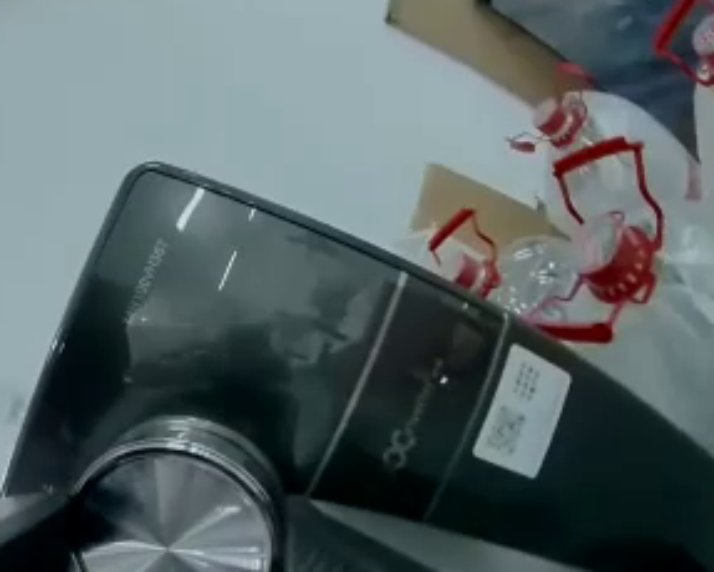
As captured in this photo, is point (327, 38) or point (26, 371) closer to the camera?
point (26, 371)

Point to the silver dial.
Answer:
(172,553)

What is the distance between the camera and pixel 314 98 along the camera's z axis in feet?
3.122

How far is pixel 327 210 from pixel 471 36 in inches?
27.90

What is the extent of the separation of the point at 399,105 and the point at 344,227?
0.373 meters

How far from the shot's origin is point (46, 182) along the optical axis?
715 mm

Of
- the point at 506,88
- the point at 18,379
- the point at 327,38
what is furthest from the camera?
the point at 506,88

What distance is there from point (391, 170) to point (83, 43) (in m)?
0.902

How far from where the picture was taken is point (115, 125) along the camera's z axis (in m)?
0.782

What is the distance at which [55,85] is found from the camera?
72.9 cm

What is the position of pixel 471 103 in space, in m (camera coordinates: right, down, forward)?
(0.347, -0.504, 1.100)

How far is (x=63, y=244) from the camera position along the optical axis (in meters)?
0.728

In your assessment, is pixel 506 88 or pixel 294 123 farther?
pixel 506 88

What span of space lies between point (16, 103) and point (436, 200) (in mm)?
1157

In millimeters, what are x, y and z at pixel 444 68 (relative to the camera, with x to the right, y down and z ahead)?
(281, -605, 1082)

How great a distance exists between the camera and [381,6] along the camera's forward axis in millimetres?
1036

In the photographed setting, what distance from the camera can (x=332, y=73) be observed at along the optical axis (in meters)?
0.972

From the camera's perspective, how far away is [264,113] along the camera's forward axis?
2.979 feet
